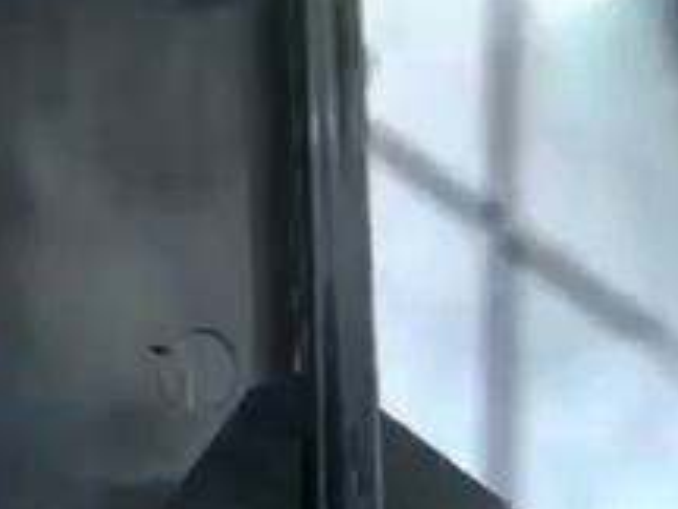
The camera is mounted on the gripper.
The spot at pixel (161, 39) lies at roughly 20.2 cm from the camera.
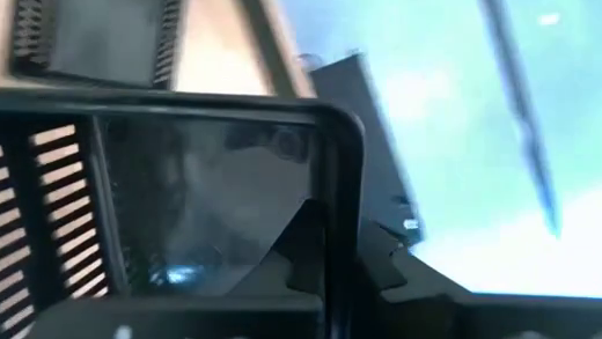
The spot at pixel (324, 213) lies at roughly 9.4 cm from the camera.
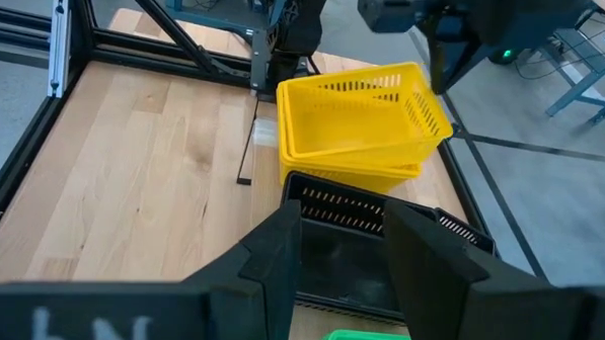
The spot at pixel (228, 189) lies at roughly 52.0 cm from the camera.
